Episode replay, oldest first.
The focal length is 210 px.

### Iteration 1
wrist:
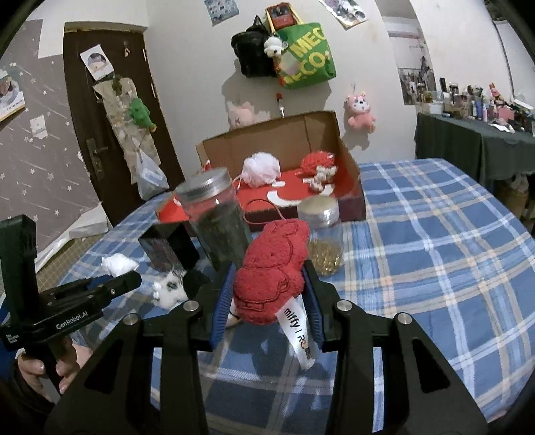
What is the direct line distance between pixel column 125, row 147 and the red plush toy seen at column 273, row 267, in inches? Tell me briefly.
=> It comes to 53.8 inches.
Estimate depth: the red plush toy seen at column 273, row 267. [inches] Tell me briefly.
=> That's 4.1 inches.
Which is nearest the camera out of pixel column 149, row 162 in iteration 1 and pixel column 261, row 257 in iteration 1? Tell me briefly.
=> That's pixel column 261, row 257 in iteration 1.
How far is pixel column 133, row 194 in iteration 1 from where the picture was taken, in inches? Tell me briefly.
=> 44.8 inches or so.

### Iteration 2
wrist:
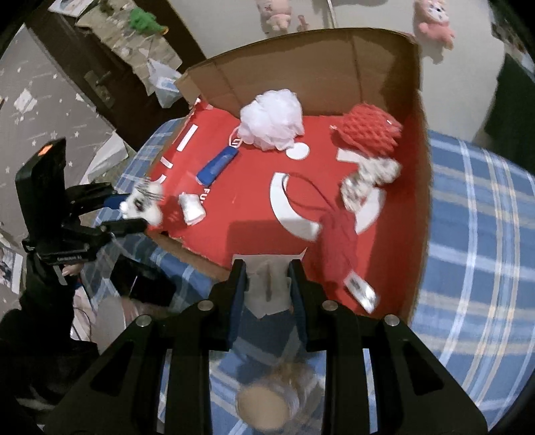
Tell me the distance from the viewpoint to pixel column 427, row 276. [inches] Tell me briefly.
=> 5.6 inches, roughly.
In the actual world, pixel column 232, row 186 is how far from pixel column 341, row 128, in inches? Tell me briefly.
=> About 6.4 inches.
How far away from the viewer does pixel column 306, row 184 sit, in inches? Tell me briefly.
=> Close to 9.4 inches.
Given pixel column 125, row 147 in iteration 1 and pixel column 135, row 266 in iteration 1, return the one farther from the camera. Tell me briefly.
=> Pixel column 125, row 147 in iteration 1 is the farther one.
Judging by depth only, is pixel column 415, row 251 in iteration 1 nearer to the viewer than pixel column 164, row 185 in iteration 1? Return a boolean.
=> true
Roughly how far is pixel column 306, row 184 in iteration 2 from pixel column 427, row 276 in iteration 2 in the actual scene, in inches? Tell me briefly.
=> 6.6 inches
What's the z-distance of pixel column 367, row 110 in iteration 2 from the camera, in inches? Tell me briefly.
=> 7.7 inches from the camera.
